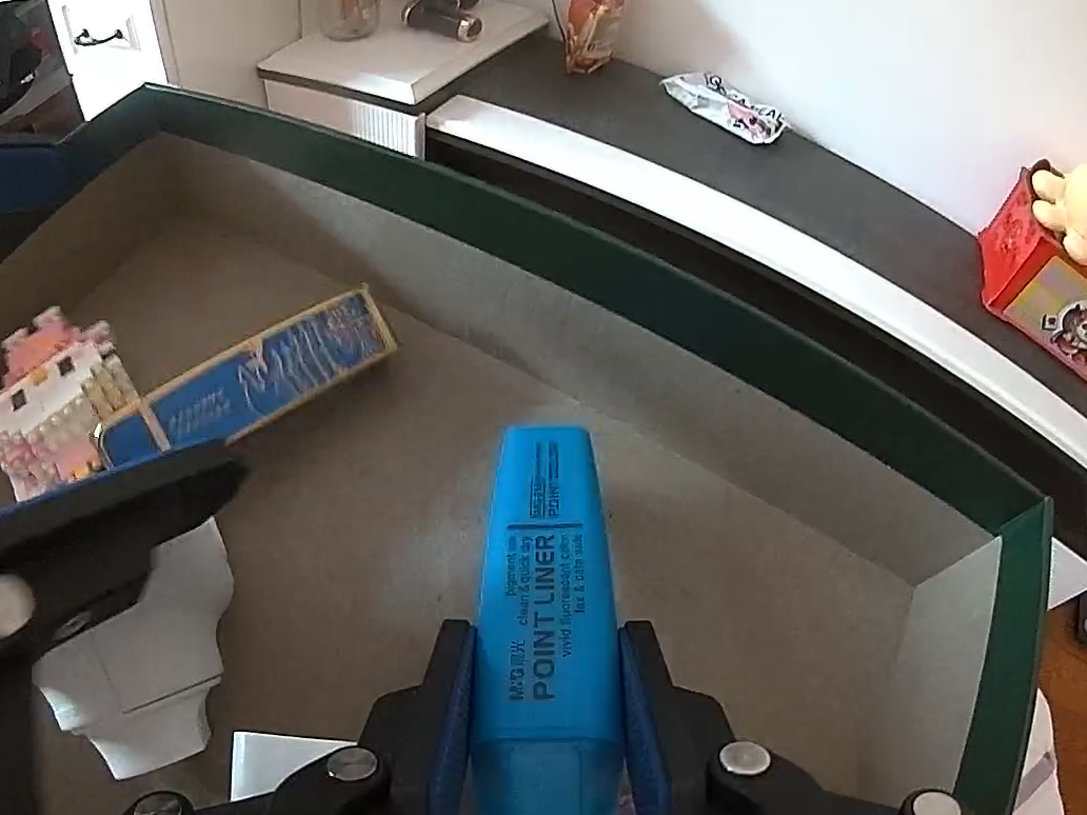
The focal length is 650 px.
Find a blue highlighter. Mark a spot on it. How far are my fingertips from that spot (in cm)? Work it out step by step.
Where the fingertips would meet: pixel (547, 659), depth: about 12.9 cm
Blue highlighter: pixel (545, 673), depth: about 10.4 cm
Forward = object depth - fingertip depth = 10.4 - 12.9 = -2.5 cm
Right of the fingertips: about -0.1 cm
Down from the fingertips: about -0.5 cm
Total distance = sqrt(forward^2 + right^2 + down^2) = sqrt((-2.5)^2 + (-0.1)^2 + (-0.5)^2) = 2.6 cm
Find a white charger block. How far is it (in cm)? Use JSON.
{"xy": [264, 759], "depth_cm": 8.9}
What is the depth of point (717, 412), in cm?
15.2
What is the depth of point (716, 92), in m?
0.852
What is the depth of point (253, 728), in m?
0.126
